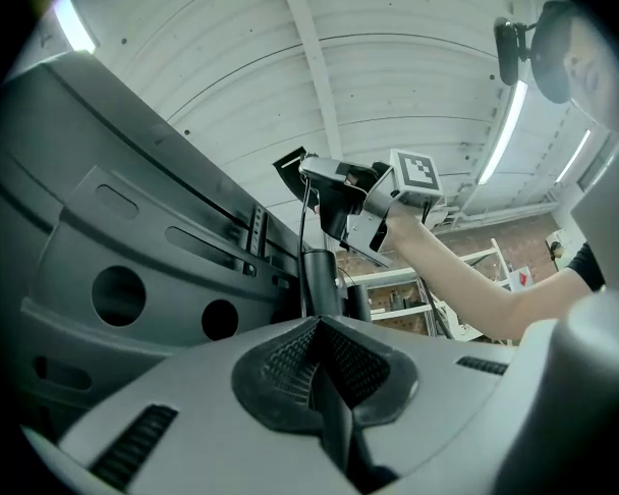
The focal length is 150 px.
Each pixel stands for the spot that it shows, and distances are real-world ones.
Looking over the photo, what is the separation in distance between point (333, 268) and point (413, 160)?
0.567 feet

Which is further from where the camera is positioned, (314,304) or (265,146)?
(265,146)

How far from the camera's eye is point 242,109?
0.985m

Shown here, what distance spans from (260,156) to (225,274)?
1.686 meters

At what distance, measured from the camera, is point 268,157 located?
4.705 ft

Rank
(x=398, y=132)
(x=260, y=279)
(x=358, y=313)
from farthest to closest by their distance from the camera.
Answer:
(x=398, y=132) → (x=358, y=313) → (x=260, y=279)

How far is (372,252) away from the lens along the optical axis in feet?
0.561

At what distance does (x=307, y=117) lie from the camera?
109.7 centimetres

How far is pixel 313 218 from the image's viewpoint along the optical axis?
228.7 cm

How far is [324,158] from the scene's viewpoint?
191 millimetres

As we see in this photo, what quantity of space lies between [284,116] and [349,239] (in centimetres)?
146.7

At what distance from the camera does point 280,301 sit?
159 mm

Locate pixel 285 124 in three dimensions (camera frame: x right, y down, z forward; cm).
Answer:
(-22.5, -109.9, 114.9)

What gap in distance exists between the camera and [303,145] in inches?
52.61

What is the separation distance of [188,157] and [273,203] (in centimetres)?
190.3

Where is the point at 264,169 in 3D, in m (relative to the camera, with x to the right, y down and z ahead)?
(-0.509, -0.862, 1.564)

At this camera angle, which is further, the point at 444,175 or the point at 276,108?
the point at 444,175

